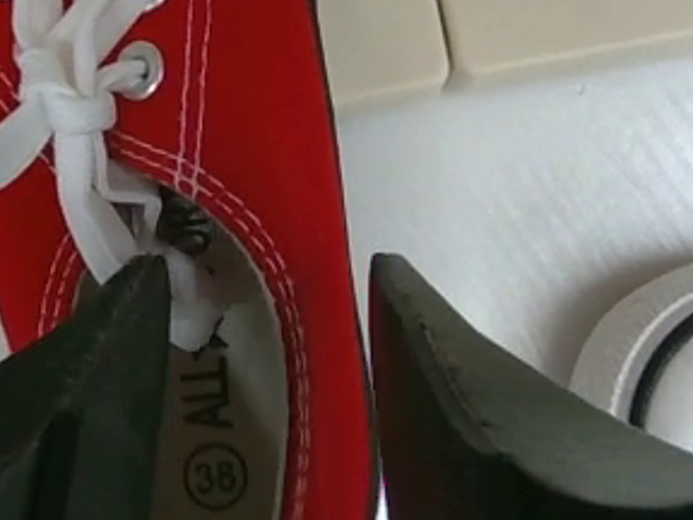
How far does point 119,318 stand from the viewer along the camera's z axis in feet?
0.379

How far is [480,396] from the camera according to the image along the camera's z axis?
0.092m

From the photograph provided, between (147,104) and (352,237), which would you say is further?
(352,237)

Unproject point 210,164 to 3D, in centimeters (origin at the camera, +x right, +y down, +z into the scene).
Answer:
(-2.2, -1.5, 14.8)

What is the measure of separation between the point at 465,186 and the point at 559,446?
6.37 inches

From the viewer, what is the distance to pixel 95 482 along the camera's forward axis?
0.287 feet

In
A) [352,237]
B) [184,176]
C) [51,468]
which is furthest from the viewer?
[352,237]

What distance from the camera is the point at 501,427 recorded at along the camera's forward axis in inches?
3.32

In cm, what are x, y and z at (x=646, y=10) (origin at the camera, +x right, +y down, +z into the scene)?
(6.6, -5.5, 21.0)

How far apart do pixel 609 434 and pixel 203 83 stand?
91mm

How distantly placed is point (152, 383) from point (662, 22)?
148 mm

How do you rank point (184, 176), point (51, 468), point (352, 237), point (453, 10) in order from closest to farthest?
1. point (51, 468)
2. point (184, 176)
3. point (453, 10)
4. point (352, 237)

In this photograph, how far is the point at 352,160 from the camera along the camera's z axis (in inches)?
9.30

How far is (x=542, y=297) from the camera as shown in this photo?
0.239m

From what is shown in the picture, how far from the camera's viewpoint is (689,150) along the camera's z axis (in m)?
0.238

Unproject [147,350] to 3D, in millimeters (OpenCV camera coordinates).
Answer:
(-24, 11, 115)

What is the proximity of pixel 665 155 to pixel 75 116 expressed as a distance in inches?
6.07

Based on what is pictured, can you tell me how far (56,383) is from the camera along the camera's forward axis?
9.3 cm

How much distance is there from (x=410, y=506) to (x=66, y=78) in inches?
3.33

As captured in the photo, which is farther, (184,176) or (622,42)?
(622,42)

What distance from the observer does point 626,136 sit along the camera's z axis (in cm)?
23.7

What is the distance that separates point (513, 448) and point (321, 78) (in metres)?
0.097

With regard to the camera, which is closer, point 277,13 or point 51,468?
point 51,468
